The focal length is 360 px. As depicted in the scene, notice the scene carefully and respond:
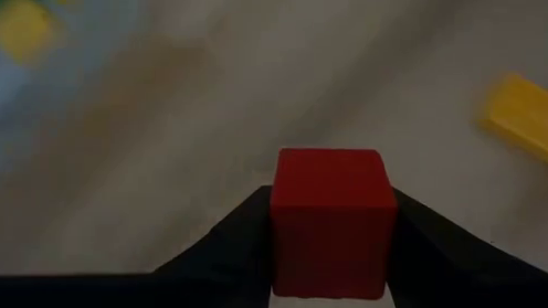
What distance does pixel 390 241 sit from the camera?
88 millimetres

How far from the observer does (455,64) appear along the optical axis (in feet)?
0.73

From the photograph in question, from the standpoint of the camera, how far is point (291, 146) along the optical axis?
23.1 cm

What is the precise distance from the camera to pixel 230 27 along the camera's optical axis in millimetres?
238

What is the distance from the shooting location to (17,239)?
24.7cm

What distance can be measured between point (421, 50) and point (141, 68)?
18.5 cm

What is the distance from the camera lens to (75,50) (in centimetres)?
24.6

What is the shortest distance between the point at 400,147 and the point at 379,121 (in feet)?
0.07

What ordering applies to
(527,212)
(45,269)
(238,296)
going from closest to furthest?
(238,296)
(527,212)
(45,269)

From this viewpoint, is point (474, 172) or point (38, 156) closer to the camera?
point (474, 172)

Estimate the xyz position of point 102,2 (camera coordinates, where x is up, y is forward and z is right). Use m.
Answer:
(0.102, 0.246, -0.115)

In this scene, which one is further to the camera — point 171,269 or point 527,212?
point 527,212

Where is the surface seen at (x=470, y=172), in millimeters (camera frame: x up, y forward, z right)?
(-12, 218, 125)

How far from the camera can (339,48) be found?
0.754 feet

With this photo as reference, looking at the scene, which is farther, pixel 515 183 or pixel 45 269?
pixel 45 269

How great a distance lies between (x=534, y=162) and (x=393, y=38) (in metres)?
0.12

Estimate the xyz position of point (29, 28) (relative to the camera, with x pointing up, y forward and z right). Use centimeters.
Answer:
(7.2, 21.2, -14.0)

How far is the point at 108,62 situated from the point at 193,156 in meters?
0.09

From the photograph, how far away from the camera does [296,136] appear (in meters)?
0.23

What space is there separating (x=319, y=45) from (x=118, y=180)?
0.519 feet

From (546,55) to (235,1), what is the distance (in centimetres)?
20.6

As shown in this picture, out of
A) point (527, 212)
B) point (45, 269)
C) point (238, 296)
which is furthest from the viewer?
point (45, 269)

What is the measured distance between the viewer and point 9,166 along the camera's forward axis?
24.8 centimetres
